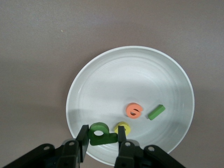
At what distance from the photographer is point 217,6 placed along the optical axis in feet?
0.672

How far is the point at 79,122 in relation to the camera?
0.220 m

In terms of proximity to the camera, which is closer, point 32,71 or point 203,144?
point 32,71

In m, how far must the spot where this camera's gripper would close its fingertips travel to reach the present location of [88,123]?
0.070

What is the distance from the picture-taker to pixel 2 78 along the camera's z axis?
0.699ft

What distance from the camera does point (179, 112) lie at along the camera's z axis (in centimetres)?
22.2

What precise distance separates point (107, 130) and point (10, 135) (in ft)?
0.643

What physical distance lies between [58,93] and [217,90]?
271 millimetres

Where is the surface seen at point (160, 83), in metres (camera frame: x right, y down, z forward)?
(0.078, -0.001, 0.219)

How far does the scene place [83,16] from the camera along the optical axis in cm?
19.9

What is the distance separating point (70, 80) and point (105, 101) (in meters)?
0.065

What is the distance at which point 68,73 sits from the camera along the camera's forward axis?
216 mm

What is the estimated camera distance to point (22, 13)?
195mm

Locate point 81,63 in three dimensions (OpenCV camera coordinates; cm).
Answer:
(-4.9, -3.3, 21.4)

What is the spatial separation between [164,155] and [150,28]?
0.177 m

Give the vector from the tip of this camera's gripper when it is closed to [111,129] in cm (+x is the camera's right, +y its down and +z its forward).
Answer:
(0.8, 1.8, 6.9)

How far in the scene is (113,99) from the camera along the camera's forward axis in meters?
0.222

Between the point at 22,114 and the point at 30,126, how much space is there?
2.4cm

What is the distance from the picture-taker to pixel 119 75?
0.701 ft

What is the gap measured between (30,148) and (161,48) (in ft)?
0.934

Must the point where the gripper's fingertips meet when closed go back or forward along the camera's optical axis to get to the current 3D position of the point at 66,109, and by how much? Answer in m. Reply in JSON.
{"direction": "forward", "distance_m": 0.033}

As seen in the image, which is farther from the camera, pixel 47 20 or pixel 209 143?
pixel 209 143

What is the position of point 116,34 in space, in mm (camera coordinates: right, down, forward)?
(6, -77, 207)

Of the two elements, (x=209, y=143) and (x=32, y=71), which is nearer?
(x=32, y=71)

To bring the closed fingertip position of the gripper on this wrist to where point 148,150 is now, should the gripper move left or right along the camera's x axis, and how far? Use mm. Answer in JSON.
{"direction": "right", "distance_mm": 38}
